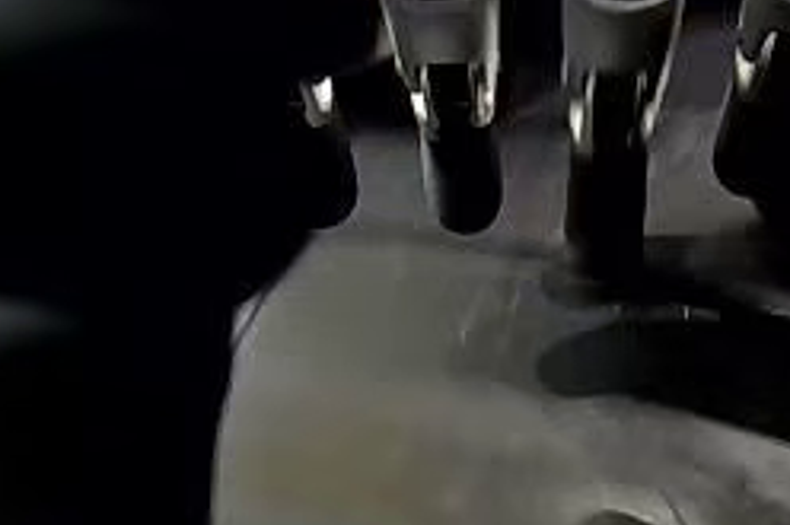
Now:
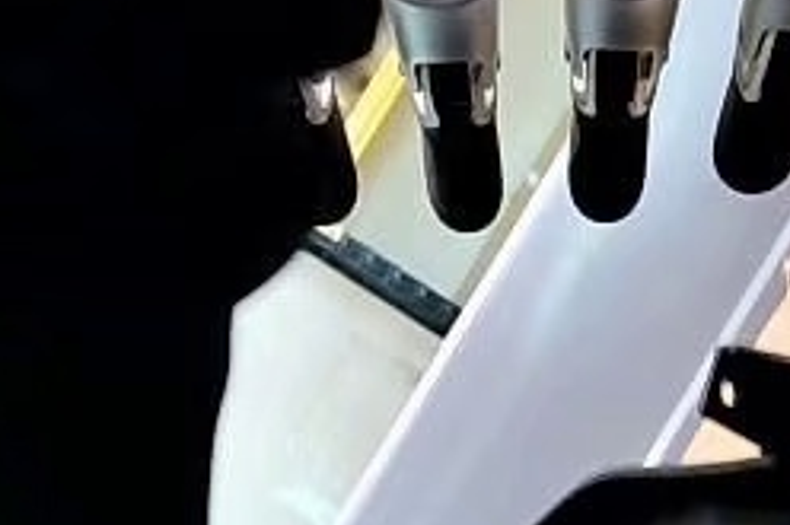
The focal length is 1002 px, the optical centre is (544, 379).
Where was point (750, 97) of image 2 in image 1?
on the gripper
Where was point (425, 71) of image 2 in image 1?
on the gripper
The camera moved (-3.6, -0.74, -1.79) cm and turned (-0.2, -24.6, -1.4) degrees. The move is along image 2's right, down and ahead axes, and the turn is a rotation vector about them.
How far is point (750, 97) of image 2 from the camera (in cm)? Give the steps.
Same point in image 1: it moves with the camera, so can't triangulate
Depth by eye ≈ 14.7 cm
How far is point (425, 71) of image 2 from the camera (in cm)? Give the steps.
Same point in image 1: it moves with the camera, so can't triangulate
Depth by eye ≈ 14.7 cm
